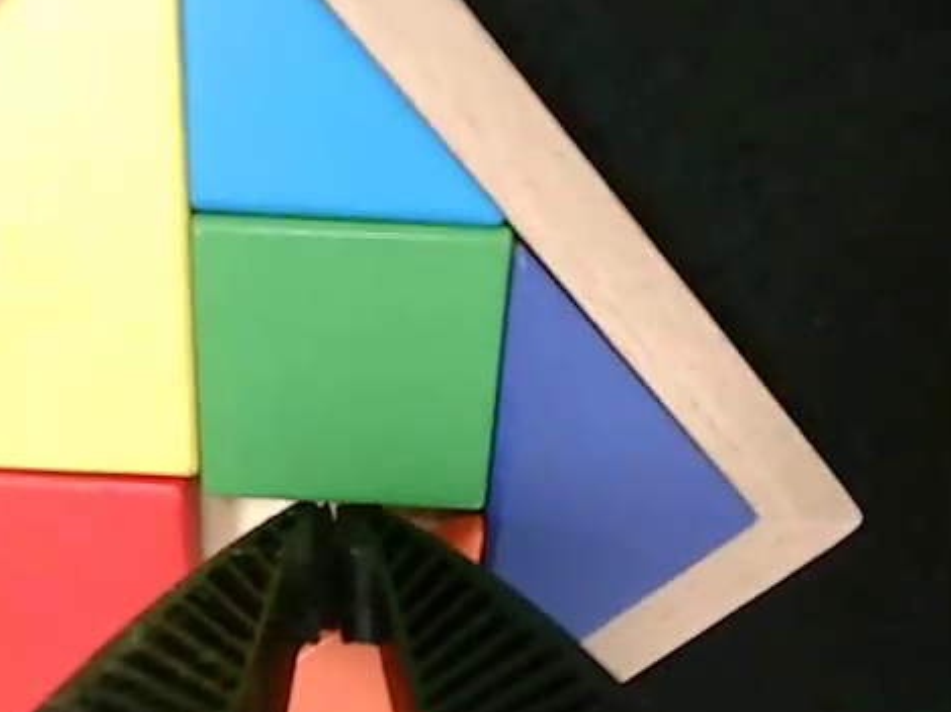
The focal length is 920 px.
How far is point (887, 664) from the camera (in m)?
0.139
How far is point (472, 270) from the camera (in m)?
0.109
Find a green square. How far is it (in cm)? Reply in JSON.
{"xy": [349, 336], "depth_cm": 11.2}
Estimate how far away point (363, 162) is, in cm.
10.5
